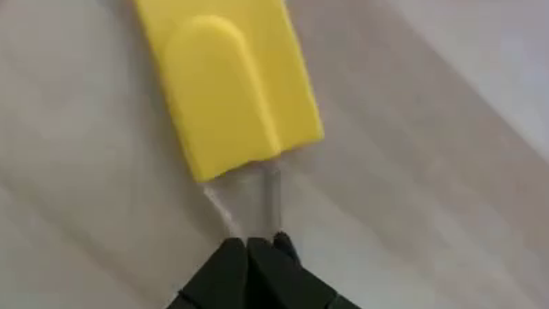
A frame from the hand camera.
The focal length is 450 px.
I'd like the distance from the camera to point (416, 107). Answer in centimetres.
Looks like 12.2 centimetres.
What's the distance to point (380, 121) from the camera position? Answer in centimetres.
Approximately 12.1 centimetres.
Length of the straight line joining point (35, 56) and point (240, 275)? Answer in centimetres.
They're about 7.3 centimetres apart.
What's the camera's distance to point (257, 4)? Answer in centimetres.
The depth is 10.4 centimetres.
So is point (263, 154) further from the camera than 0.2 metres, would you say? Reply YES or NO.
NO
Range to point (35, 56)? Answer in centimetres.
10.4 centimetres.
